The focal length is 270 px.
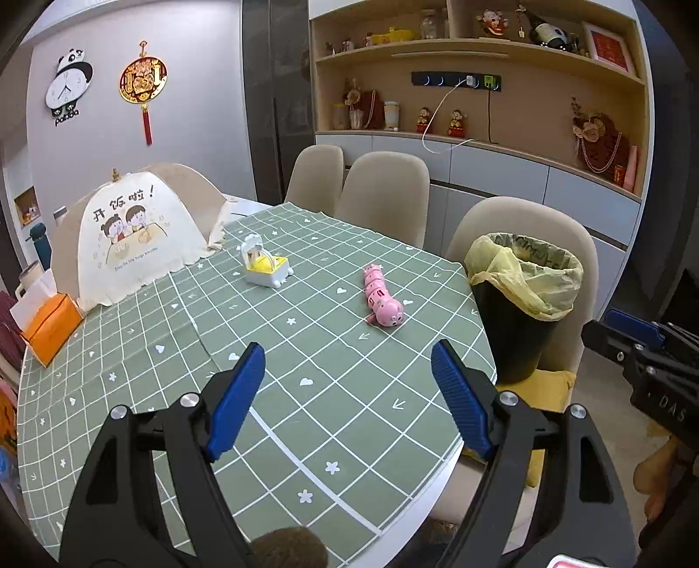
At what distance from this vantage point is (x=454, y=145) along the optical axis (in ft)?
3.11

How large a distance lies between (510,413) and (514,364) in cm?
48.8

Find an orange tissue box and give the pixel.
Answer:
[50,330]

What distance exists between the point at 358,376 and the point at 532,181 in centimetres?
97.5

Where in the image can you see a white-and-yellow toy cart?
(264, 267)

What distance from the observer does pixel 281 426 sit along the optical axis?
24.2 cm

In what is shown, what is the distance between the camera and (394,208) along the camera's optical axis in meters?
1.07

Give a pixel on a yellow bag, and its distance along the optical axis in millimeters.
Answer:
(524, 280), 324 millimeters

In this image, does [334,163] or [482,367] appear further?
[334,163]

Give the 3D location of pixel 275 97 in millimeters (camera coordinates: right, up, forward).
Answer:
(-490, 1244, 1492)

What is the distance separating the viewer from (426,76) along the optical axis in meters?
1.07

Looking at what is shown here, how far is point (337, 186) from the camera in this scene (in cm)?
132.9

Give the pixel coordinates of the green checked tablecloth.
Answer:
[271,350]

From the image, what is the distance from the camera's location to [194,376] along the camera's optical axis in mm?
289

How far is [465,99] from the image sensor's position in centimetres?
101.8

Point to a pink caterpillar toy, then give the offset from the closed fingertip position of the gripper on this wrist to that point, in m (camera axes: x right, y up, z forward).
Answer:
(381, 302), offset (0.046, 0.003, 0.229)

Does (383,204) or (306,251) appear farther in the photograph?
(383,204)

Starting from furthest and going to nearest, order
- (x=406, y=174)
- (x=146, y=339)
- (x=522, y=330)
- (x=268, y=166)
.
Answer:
(x=268, y=166), (x=406, y=174), (x=522, y=330), (x=146, y=339)

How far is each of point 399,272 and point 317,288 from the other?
15.0 cm

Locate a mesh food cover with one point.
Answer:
(131, 236)

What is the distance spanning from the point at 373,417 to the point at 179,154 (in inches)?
83.44

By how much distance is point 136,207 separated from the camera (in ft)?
1.55

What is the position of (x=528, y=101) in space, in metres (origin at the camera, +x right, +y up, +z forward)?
(0.836, 0.816, 0.814)
